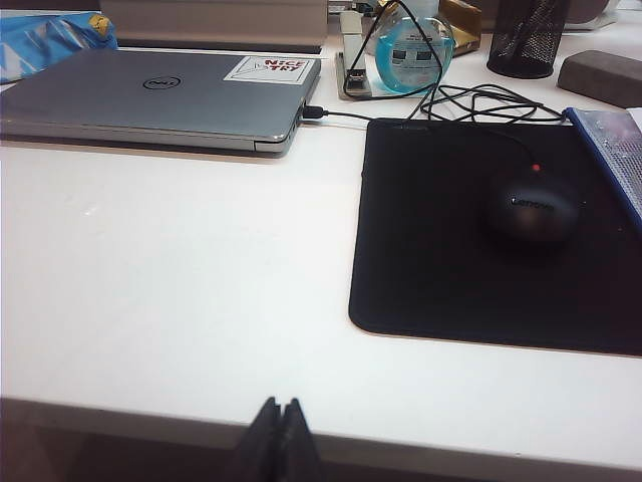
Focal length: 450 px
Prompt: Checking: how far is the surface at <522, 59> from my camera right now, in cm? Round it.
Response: Somewhere near 58 cm.

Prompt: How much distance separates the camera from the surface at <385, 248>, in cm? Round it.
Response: Roughly 31 cm from the viewpoint.

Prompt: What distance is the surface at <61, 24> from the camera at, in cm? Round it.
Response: Approximately 61 cm.

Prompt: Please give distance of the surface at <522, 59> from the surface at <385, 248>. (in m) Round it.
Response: The distance is about 0.41 m.

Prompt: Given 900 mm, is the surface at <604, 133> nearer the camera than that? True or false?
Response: true

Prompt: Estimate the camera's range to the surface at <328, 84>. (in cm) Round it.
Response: Close to 56 cm.

